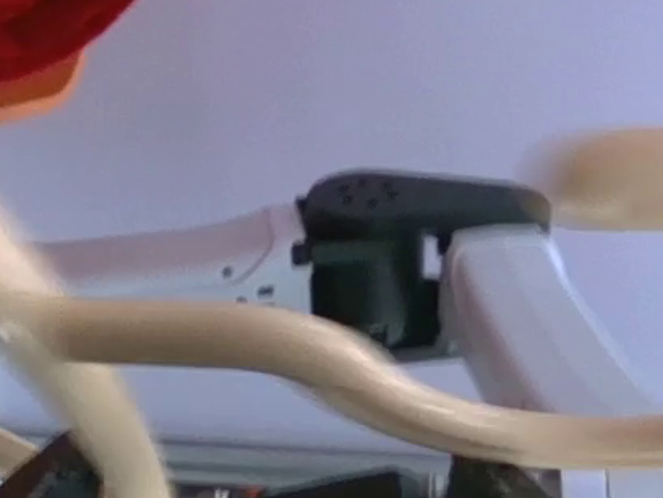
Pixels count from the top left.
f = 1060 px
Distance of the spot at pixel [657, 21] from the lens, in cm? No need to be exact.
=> about 76 cm
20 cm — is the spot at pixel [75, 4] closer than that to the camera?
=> nope
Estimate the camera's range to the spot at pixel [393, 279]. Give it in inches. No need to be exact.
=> about 22 in
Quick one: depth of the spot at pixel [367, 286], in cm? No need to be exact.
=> about 55 cm
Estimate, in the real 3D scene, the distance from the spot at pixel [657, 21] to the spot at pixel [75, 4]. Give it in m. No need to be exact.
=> about 0.49 m
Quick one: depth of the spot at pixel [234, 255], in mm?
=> about 540 mm
